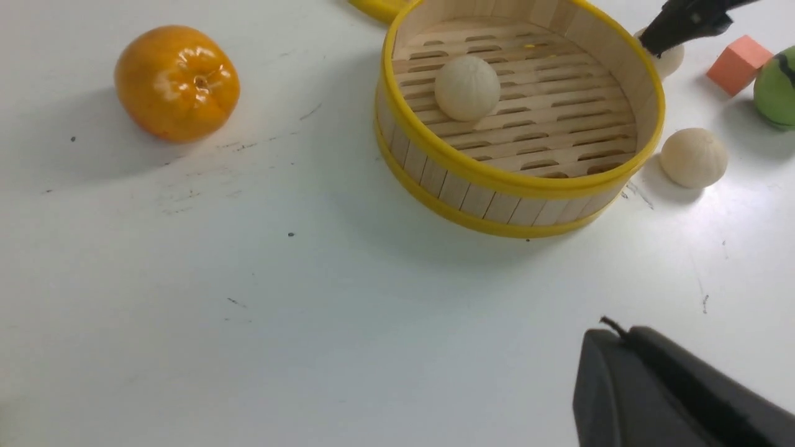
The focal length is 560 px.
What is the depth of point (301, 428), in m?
0.33
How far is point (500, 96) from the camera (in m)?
0.44
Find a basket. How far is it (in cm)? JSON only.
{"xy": [497, 180], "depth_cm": 36.3}
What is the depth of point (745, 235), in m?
0.47
